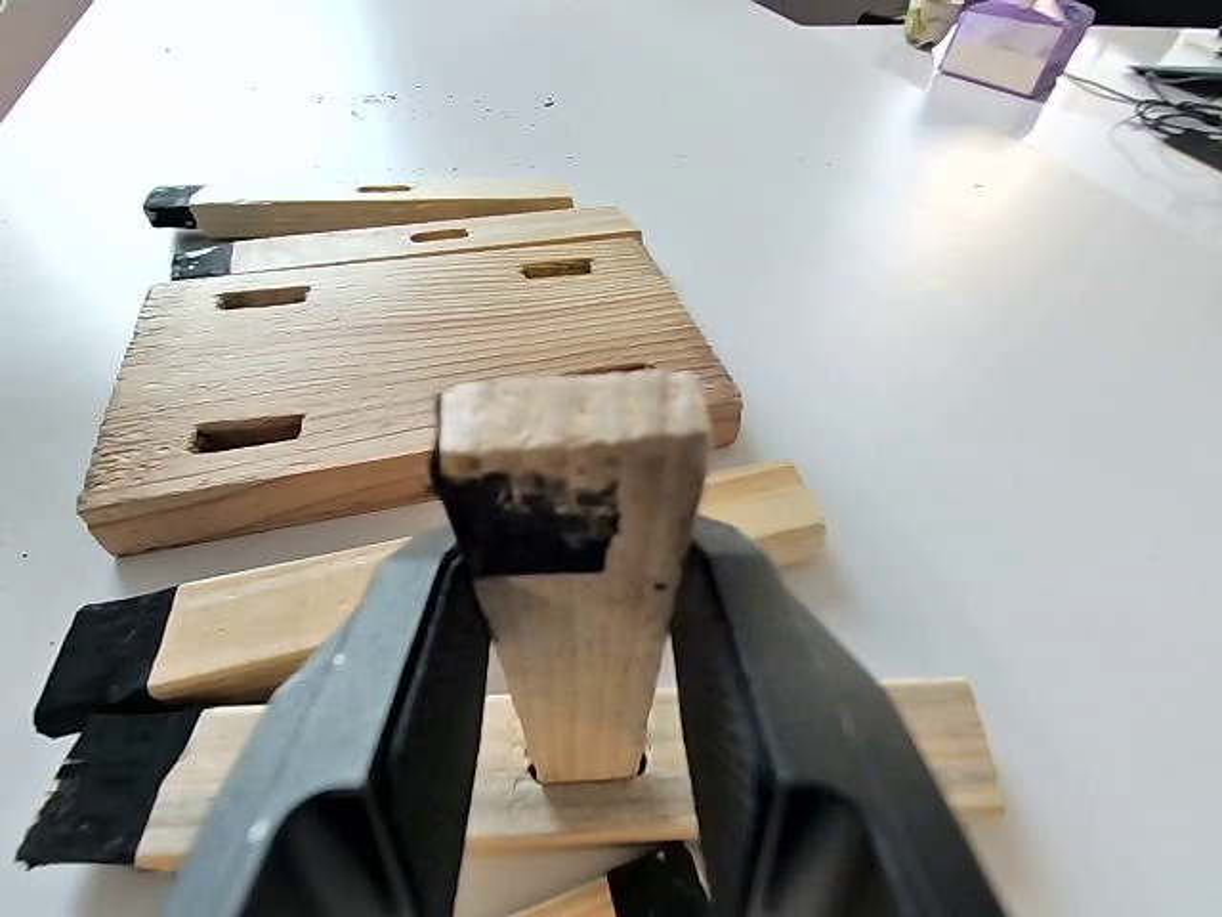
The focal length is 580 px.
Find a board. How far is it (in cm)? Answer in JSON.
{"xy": [273, 396], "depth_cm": 20.6}
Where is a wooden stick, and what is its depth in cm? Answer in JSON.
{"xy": [566, 478], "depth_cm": 6.6}
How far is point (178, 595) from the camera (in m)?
0.158
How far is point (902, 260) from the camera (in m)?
0.335
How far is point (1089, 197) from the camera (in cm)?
40.3
